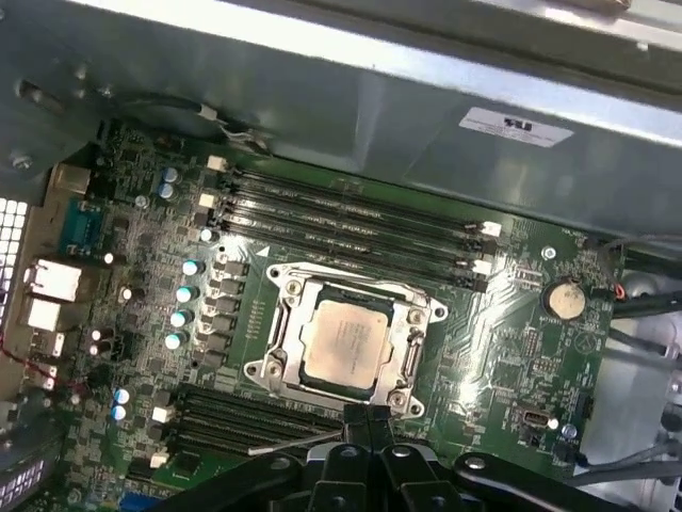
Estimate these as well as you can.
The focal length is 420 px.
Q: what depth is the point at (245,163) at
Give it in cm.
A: Its depth is about 23.4 cm.
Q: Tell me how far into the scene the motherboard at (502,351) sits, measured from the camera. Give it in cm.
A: 23.6 cm, roughly.
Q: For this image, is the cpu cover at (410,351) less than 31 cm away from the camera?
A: Yes.
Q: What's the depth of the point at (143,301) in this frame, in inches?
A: Around 9.3 in.
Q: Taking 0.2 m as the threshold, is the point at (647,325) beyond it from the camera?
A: Yes.
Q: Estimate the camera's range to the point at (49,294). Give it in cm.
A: Close to 20.7 cm.
